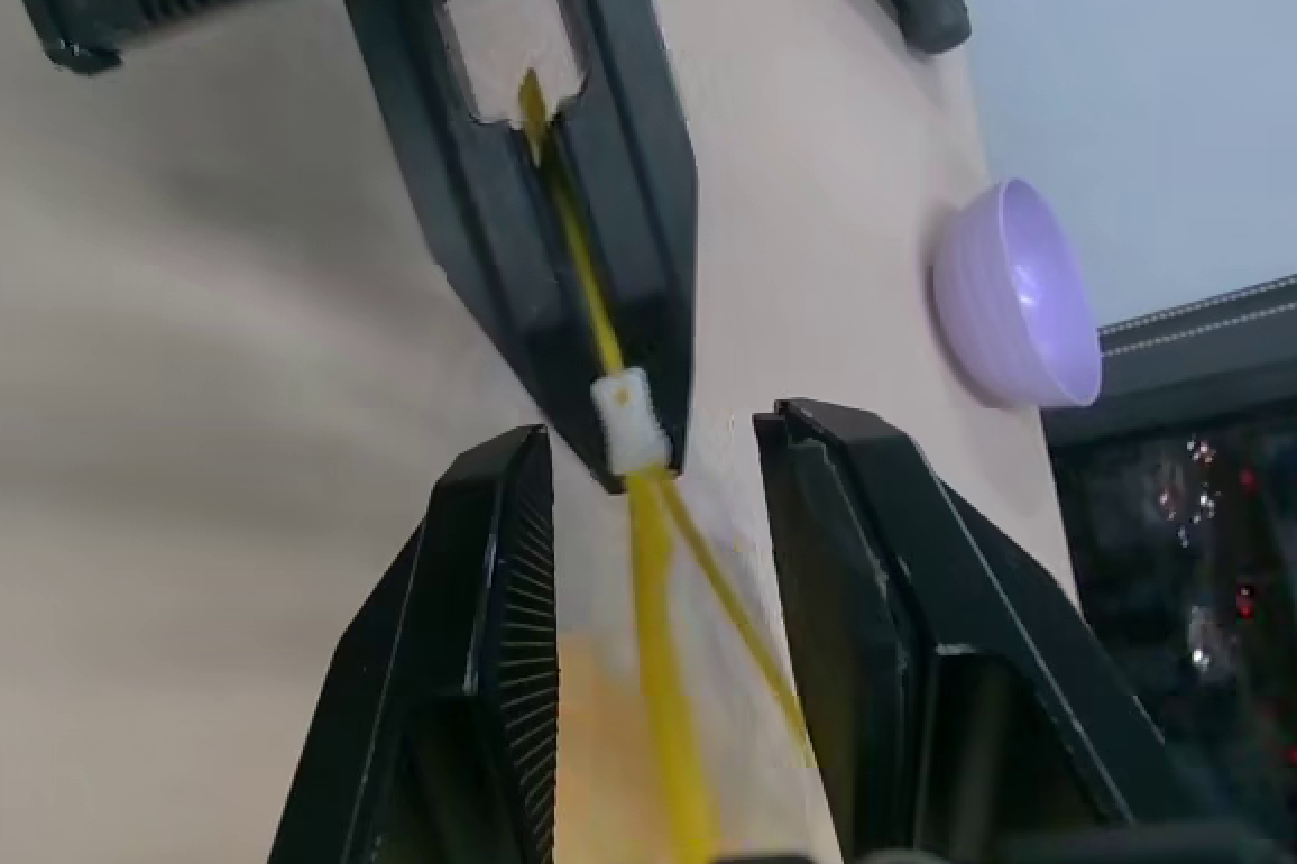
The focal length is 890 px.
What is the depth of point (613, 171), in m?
0.113
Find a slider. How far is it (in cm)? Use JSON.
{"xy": [627, 420], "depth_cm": 11.5}
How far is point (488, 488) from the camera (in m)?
0.079
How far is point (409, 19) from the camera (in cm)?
11.5
